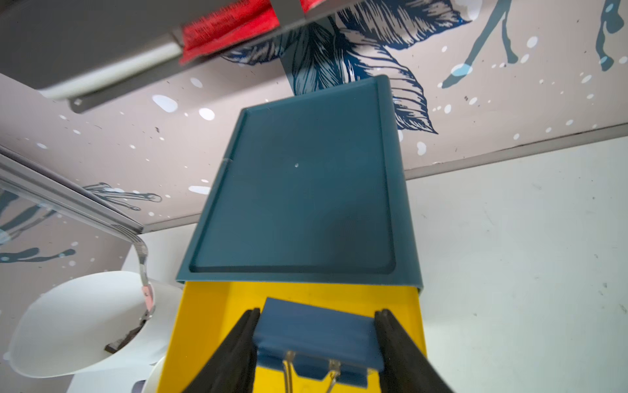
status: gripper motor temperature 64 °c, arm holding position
Does the blue binder clip at [317, 337] lie beyond 5 centimeters of the camera? Reply YES or NO.
Answer:
YES.
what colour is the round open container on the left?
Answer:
the round container on the left is white.
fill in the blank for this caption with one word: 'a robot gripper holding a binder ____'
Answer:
clip
Looking at this photo, what's the depth of the surface at [566, 283], in cm?
Answer:
Estimated at 27.8 centimeters.
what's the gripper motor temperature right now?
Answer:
the gripper motor is at 64 °c.
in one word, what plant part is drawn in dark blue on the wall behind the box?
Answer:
leaves
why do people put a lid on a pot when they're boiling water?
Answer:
a lid keeps the heat in, so the water boils faster.
